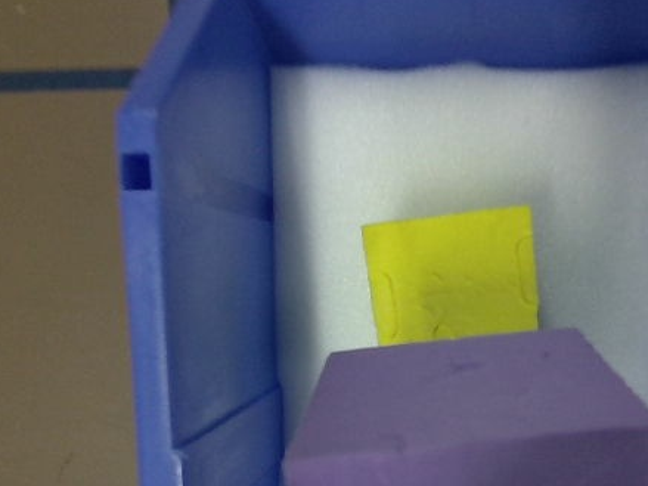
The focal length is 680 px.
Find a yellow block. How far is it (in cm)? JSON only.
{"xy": [449, 275], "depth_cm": 23.9}
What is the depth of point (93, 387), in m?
0.348
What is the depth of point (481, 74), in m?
0.289
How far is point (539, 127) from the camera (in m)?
0.291
